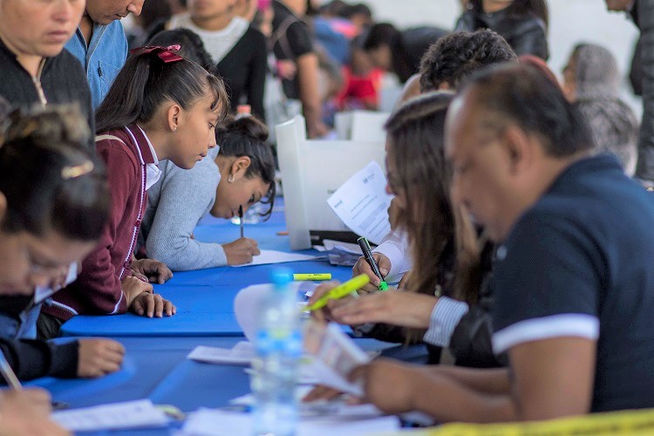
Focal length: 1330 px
Estimate depth: the yellow highlighter at (340, 291). I need it in feet. Return JSON.
=> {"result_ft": 6.6}
check: width of the yellow highlighter at (340, 291) < 0.093 ft? Return JSON.
=> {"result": true}
